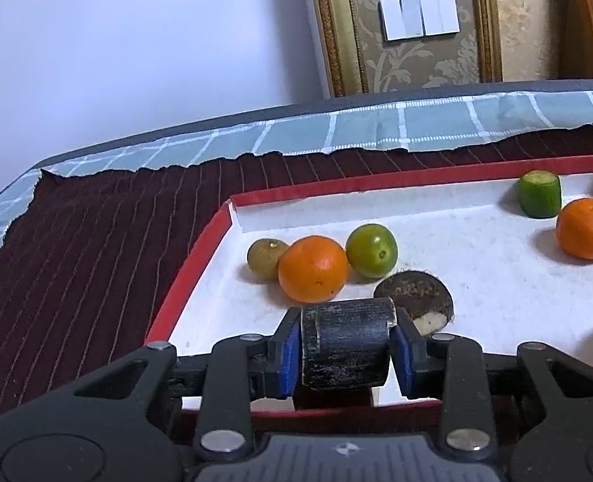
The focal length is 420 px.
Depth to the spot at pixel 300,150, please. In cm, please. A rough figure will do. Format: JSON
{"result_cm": 48}
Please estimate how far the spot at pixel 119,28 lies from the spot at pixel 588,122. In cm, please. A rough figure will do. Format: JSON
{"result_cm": 92}
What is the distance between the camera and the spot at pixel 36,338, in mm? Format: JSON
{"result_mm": 285}
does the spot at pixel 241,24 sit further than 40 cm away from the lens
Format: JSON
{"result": true}
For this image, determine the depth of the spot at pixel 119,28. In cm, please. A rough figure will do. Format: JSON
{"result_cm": 79}
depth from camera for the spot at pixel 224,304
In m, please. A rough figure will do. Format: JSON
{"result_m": 0.28}
